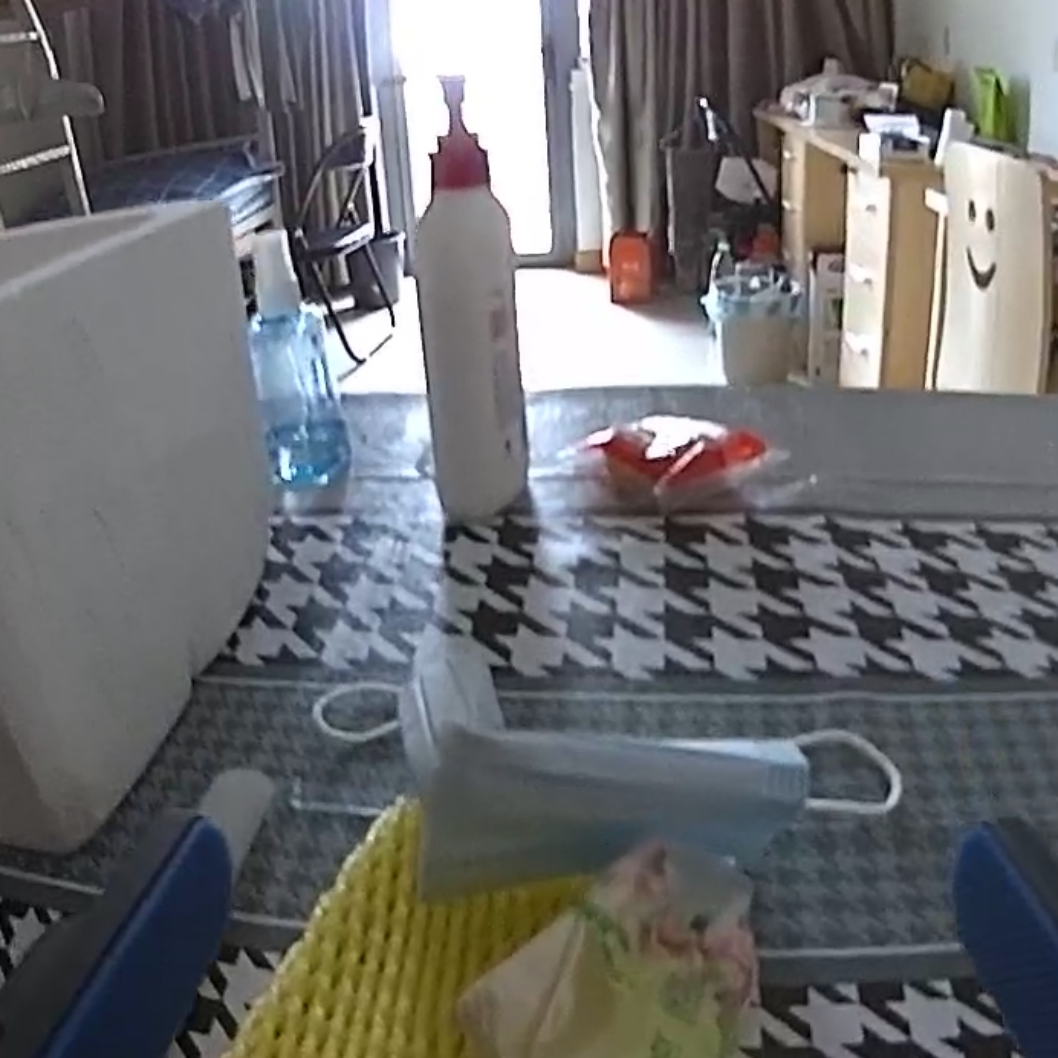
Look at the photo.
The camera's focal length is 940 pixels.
**Swiping on a touchscreen showing this image from the white pump bottle seen at 470,331 straight over to the white foam stick seen at 236,797, would the swipe go left or right?**
left

**Does the red packet seen at 681,453 miss out on being the less distant of it and the white foam stick seen at 236,797 from the lens?**
yes

**From the camera's view, which side of the white foam stick seen at 236,797 faces away from the white pump bottle seen at 470,331, right or left, so a sideways reach there won't hit the white pump bottle seen at 470,331?**
left

**Sweeping a ruler's edge top-to-bottom across the picture, which object does it meet first, the white pump bottle seen at 470,331 or the white foam stick seen at 236,797?**
the white pump bottle

